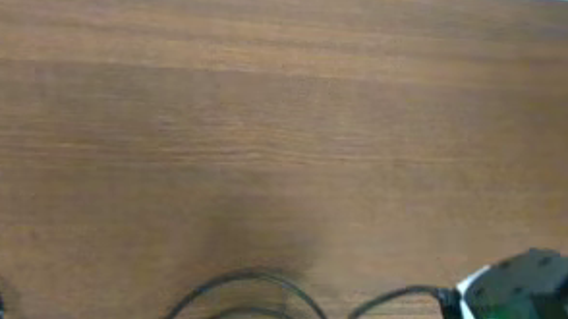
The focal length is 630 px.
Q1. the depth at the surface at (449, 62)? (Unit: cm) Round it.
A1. Roughly 76 centimetres

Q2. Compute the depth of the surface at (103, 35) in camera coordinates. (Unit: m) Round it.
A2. Roughly 0.61 metres

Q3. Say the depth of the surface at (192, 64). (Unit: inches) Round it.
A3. Roughly 25 inches

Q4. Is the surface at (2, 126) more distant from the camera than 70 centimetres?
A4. No

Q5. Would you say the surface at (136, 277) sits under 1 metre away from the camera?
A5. Yes

